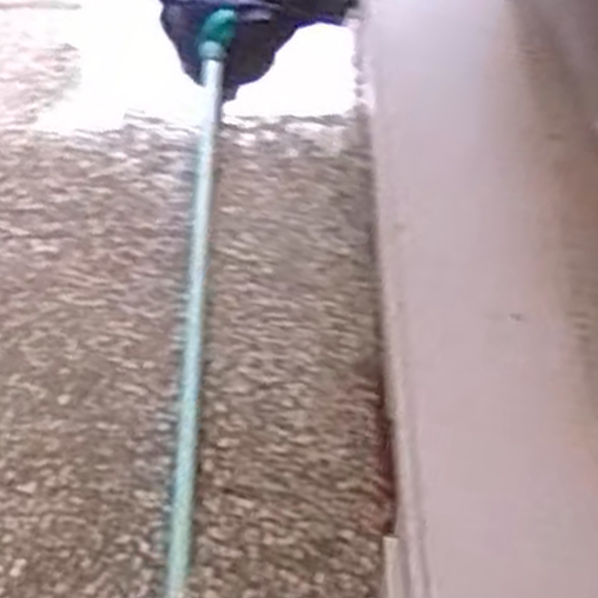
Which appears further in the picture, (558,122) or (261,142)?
(261,142)

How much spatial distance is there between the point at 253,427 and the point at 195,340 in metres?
0.147

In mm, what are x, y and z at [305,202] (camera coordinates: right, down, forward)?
(10, -136, 1474)

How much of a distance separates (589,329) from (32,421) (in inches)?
39.70

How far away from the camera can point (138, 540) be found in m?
1.200

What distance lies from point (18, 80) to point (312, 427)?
76.9 cm

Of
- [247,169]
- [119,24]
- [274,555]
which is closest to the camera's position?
[274,555]

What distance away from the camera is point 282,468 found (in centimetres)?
124.3

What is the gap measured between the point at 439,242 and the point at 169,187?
3.614ft

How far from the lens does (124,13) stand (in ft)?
6.713

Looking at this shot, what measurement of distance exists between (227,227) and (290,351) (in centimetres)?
23.2

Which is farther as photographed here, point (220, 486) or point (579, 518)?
point (220, 486)

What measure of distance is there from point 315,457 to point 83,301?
0.385m

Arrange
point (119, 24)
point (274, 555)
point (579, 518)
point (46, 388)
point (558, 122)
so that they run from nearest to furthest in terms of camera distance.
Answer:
1. point (579, 518)
2. point (558, 122)
3. point (274, 555)
4. point (46, 388)
5. point (119, 24)

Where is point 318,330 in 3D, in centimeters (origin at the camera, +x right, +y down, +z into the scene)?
(2.5, 3.9, 134.5)

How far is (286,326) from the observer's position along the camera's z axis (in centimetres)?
135.4

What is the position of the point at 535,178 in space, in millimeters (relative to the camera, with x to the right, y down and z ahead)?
(102, -52, 450)

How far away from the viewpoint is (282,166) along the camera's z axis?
4.986 ft

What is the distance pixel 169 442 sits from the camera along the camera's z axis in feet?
4.170

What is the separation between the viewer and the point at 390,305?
1.398ft

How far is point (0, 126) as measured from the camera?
1.620 m

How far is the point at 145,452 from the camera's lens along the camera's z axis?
126.3cm

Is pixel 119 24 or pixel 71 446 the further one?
pixel 119 24
